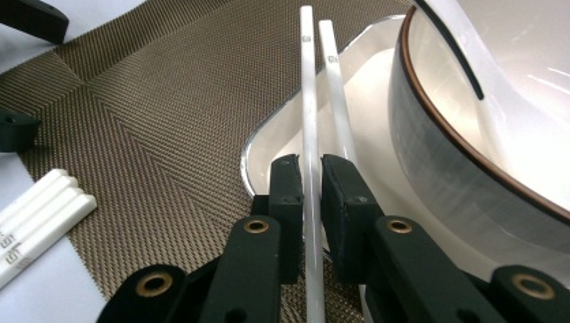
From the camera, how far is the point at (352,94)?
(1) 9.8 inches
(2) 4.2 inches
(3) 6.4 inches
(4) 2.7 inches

(3)

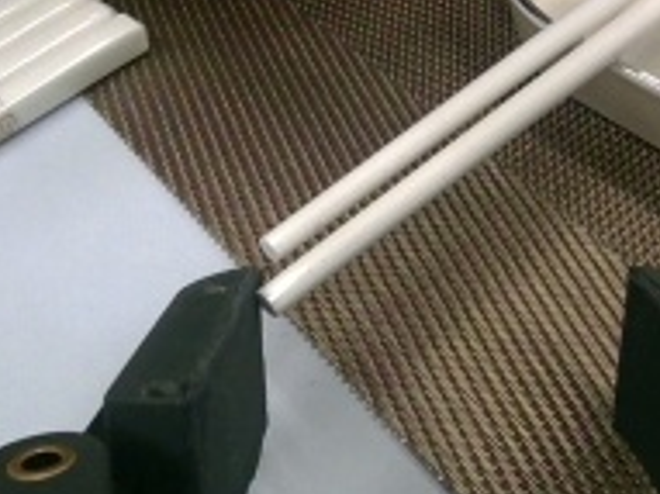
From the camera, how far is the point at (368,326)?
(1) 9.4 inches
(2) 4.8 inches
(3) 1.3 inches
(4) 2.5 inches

(2)

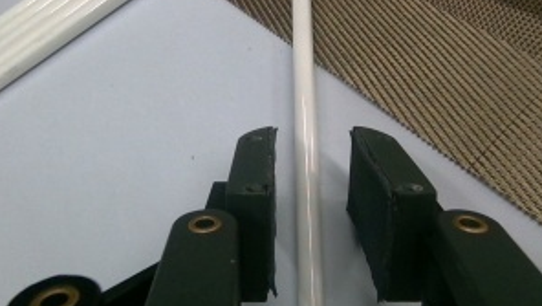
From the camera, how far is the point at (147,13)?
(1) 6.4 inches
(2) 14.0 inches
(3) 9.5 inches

(1)

